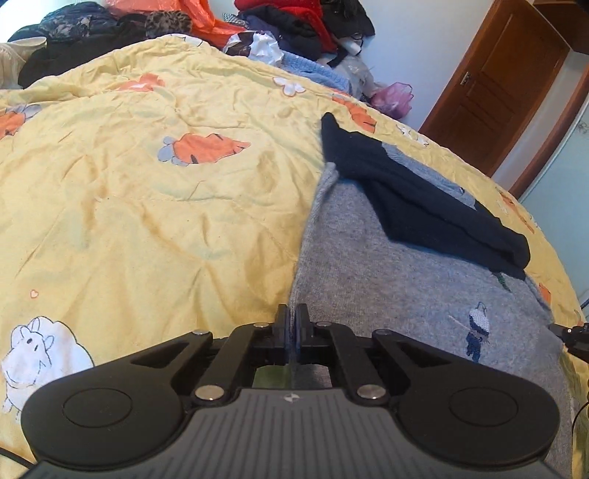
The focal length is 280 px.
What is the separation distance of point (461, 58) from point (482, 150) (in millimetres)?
901

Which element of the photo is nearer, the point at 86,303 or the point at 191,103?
the point at 86,303

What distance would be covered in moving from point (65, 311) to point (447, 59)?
2657mm

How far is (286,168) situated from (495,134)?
105.95 inches

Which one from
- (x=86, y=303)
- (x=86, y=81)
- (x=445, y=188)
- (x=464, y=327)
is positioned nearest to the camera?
(x=86, y=303)

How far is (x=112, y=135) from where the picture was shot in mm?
207

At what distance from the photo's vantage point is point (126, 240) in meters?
0.149

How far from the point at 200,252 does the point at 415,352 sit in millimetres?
133

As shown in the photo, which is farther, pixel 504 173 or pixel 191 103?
pixel 504 173

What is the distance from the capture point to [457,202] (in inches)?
15.27

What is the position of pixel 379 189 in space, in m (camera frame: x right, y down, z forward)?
(0.093, -0.059, 0.276)

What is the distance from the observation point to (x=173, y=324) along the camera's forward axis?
13.0 cm

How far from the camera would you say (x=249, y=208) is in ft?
0.682

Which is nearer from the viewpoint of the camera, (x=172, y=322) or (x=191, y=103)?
(x=172, y=322)

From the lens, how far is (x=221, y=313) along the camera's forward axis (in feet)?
0.475

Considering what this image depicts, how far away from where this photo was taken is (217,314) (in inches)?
5.65

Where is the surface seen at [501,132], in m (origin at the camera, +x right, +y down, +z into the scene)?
(1.976, -1.054, 1.857)

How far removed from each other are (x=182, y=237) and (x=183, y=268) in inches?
0.95

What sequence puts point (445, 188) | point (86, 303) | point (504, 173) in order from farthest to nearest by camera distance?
point (504, 173)
point (445, 188)
point (86, 303)

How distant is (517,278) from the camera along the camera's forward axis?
32.5 cm

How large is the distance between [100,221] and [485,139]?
2.826 metres

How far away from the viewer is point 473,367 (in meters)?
0.060

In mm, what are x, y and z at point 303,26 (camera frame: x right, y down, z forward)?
(70, -1264, 1223)
